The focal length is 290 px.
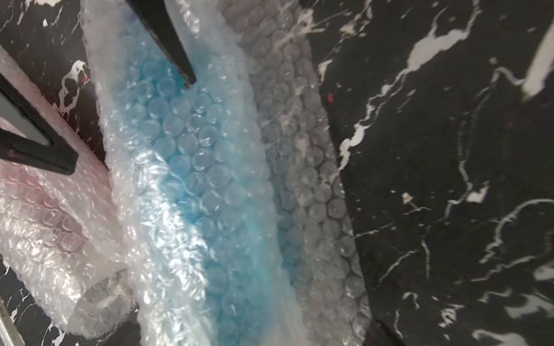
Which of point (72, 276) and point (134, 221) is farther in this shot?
point (72, 276)

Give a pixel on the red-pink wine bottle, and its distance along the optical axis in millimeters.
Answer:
(29, 213), 148 millimeters

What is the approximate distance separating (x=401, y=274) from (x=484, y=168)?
2.47 inches

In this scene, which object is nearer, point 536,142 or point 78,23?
point 536,142

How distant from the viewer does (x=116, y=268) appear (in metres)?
0.145

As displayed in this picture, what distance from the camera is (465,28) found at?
151 millimetres

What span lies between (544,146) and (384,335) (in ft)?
0.390

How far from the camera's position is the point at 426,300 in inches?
6.05

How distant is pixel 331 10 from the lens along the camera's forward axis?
0.167 meters

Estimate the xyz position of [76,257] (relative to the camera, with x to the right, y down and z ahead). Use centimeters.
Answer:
(-10.4, 4.1, 14.1)

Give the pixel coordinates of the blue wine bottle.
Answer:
(199, 200)

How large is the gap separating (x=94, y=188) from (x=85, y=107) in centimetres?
9.3

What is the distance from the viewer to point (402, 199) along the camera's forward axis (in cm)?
15.7

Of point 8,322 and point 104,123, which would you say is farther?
point 8,322

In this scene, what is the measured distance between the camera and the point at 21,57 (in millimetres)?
232

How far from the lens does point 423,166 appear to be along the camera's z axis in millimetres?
155

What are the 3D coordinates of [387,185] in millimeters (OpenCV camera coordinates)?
(58, 6, 159)

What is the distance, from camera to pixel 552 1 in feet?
0.468

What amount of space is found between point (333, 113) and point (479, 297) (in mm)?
110
